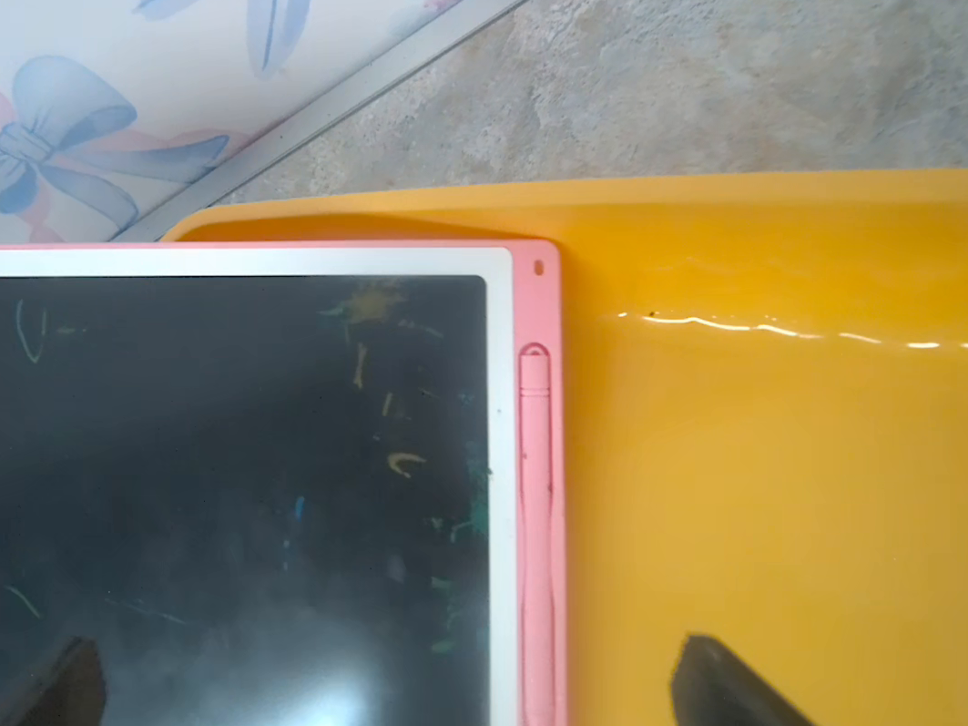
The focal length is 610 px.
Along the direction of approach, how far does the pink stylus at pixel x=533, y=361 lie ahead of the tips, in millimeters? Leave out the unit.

102

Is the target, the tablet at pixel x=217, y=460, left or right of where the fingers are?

left

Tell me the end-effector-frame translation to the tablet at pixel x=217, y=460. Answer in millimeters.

left: 59 / down: 36 / forward: 93

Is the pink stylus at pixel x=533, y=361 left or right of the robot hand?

right

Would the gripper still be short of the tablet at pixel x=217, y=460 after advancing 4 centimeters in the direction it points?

yes

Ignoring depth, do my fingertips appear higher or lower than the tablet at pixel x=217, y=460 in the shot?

lower

